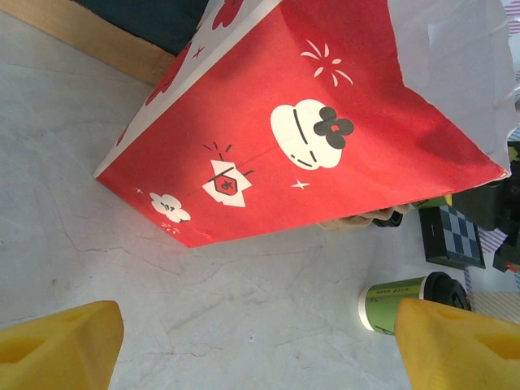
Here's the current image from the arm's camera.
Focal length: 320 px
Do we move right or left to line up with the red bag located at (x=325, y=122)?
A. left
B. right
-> B
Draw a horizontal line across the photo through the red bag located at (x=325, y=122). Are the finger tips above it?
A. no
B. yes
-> A
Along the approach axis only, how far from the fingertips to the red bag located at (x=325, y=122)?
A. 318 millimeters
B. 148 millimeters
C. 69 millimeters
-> C
